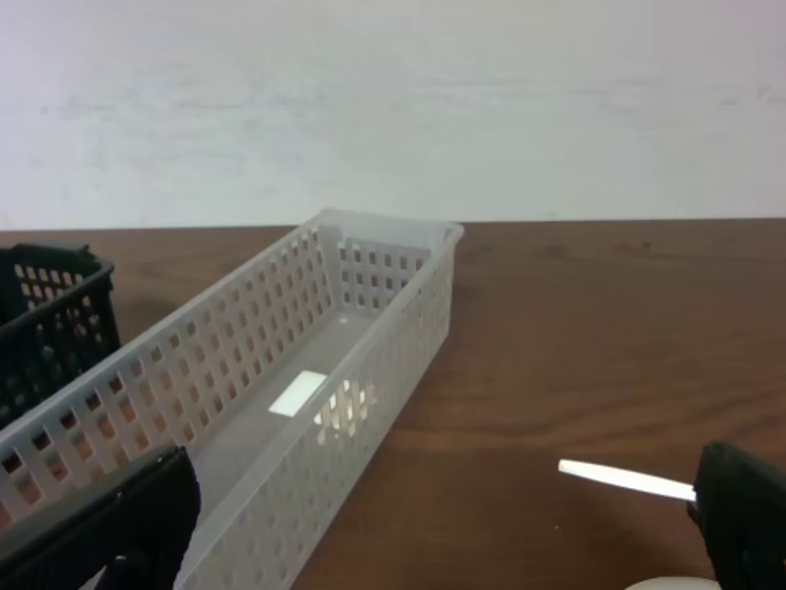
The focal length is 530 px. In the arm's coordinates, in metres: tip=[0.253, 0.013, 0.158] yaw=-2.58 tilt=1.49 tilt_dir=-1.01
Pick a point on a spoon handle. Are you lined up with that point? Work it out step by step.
Spoon handle: at (624, 479)
Going straight down, the gripper lands: below the picture
Gap right in the picture ≈ 0.098 m
Gap up in the picture ≈ 0.147 m
Picture right, in the arm's axes = (cos(yaw), sin(yaw)) = (cos(-2.58), sin(-2.58)) = (-0.846, -0.533)
Picture up, in the arm's axes = (-sin(yaw), cos(yaw)) = (0.533, -0.846)
Move = gap right × picture right + gap up × picture up = 0.098 × (-0.846, -0.533) + 0.147 × (0.533, -0.846) = (-0.005, -0.177) m
Target = tip + move = (0.253, 0.013) + (-0.005, -0.177) = (0.248, -0.164) m
Length of the move = √((-0.005)² + (-0.177)²) = 0.177 m
Lined up (within 0.02 m)? 0.177 ≥ 0.02, so no
